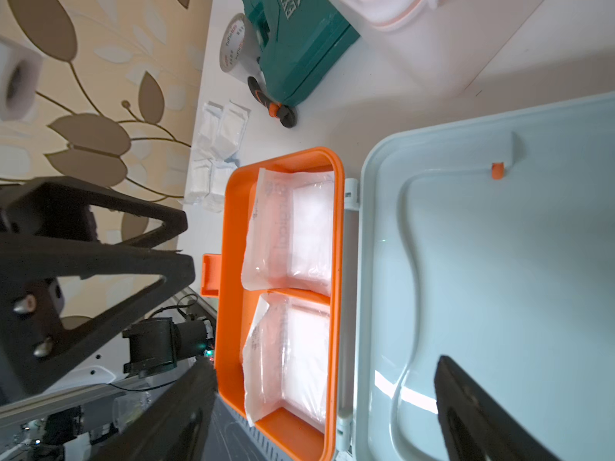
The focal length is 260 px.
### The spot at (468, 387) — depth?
Approximately 78 millimetres.

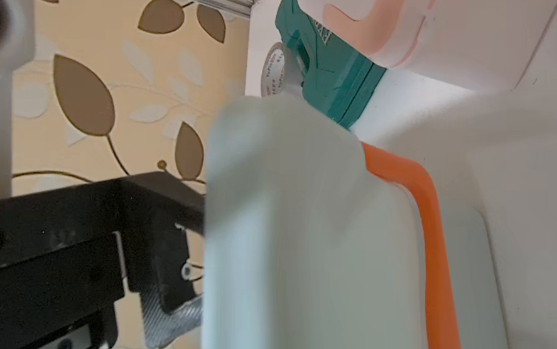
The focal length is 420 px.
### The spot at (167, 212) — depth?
Approximately 207 millimetres.

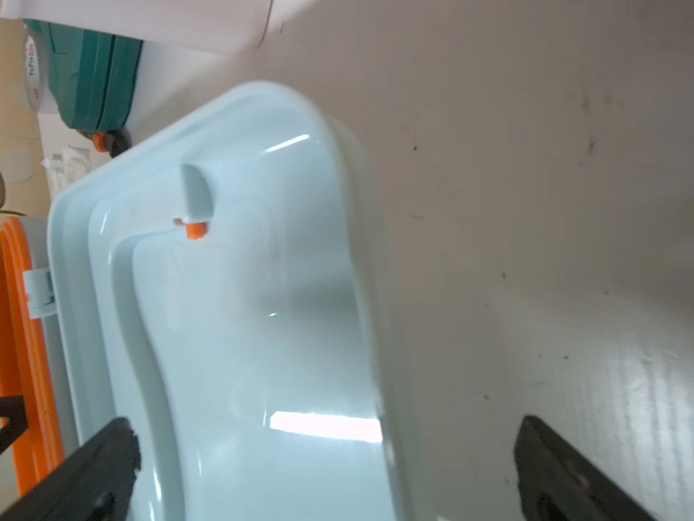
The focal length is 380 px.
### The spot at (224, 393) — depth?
Approximately 157 millimetres.

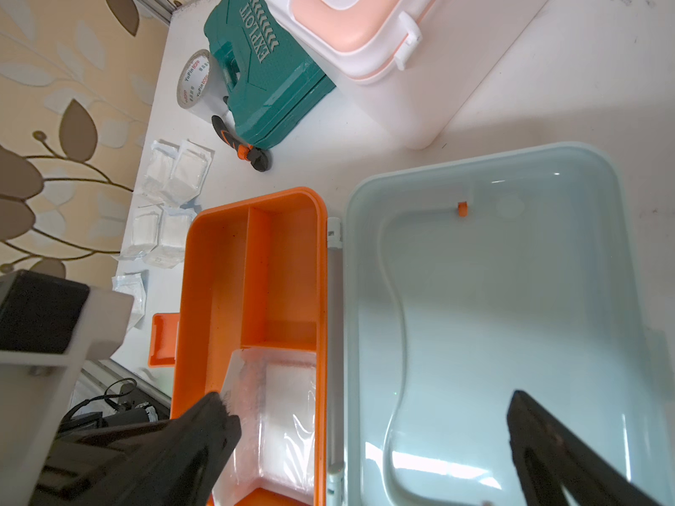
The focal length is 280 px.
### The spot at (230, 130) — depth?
Approximately 485 millimetres.

